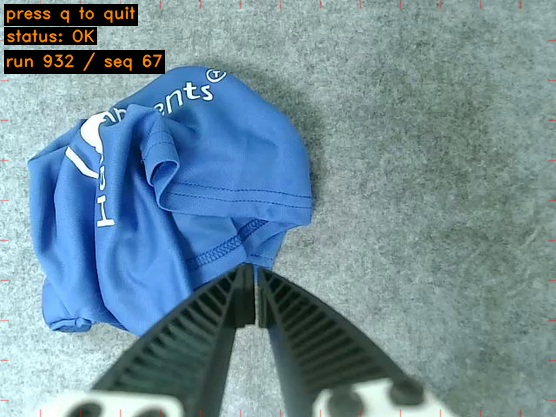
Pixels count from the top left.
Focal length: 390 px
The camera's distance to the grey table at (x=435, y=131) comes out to 25.6 cm.
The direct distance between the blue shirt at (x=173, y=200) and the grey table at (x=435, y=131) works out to 17.2 cm.
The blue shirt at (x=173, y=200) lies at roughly 22.4 cm from the camera.
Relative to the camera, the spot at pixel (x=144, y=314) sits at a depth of 24.3 cm.
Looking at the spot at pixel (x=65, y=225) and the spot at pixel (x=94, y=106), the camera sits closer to the spot at pixel (x=65, y=225).
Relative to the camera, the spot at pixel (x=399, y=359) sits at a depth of 26.7 cm.
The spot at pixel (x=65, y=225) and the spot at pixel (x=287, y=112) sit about 15.9 cm from each other.
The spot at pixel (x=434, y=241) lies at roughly 25.9 cm from the camera.
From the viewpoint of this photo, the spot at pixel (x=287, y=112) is 26.5 cm away.
